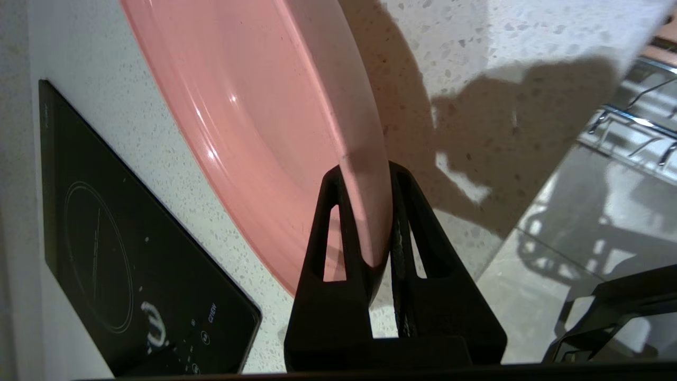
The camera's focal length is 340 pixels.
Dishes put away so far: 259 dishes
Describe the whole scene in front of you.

Your black gripper is holding the rim of a pink dish over a light speckled counter. A black cooktop with a circle marking is on the counter to the left. On the right are part of a metal wire rack, a pale tiled floor and another black, gripper-like part.

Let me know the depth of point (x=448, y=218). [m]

0.156 metres.

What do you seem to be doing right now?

You seem to be handling a pink dish, gripping it by its rim above the counter.

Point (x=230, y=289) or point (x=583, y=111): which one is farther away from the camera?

Point (x=230, y=289).

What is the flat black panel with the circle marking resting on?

It is on the light speckled countertop.

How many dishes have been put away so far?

259 dishes

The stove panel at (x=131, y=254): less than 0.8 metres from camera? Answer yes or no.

Yes.

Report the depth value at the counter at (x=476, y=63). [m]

0.139 metres.

